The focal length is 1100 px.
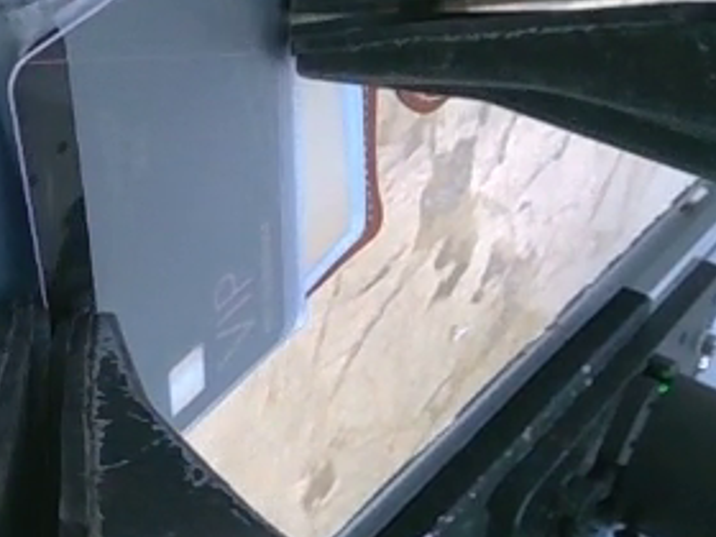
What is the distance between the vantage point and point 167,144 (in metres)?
0.152

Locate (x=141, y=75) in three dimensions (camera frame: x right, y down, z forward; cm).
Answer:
(-2.9, -2.5, 14.2)

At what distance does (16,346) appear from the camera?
0.118m

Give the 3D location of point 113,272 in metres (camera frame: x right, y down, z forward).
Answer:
(-0.034, 0.001, 0.150)

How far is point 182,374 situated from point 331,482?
0.107m

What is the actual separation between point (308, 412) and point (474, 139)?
76 mm

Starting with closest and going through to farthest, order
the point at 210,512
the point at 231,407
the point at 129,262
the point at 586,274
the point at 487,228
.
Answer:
the point at 210,512 → the point at 129,262 → the point at 231,407 → the point at 487,228 → the point at 586,274

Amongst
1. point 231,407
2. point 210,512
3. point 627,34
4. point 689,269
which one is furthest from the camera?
point 689,269

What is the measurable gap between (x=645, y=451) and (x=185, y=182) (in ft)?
1.025

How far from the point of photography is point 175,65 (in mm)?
148

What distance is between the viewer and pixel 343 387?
260 millimetres

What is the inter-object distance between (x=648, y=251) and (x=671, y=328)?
34 millimetres

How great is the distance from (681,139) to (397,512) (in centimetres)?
20.0

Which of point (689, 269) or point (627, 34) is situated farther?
point (689, 269)

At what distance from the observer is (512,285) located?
33.4 centimetres

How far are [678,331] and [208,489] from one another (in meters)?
0.424

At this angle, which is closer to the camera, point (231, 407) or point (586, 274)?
point (231, 407)

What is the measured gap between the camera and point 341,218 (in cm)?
21.5

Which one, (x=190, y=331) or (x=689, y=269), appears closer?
(x=190, y=331)

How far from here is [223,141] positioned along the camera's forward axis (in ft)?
0.534

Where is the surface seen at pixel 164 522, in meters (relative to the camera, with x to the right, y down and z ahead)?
(-0.014, 0.018, 0.078)

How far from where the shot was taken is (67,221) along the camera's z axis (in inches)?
5.44

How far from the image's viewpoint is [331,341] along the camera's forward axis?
0.245 metres
